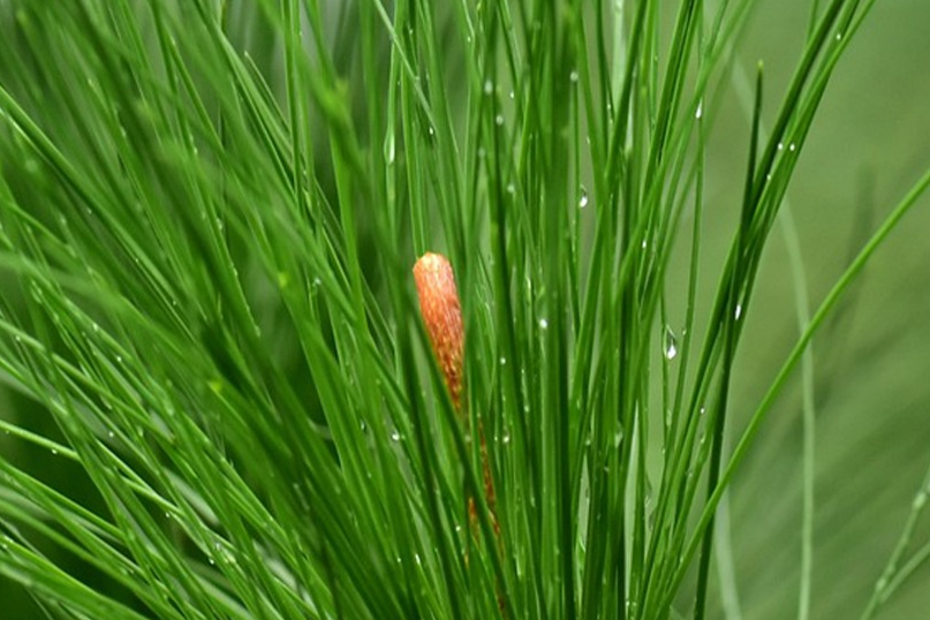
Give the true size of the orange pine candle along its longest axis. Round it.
close to 0.03 meters

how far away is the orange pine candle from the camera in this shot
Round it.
Estimated at 0.50 meters.

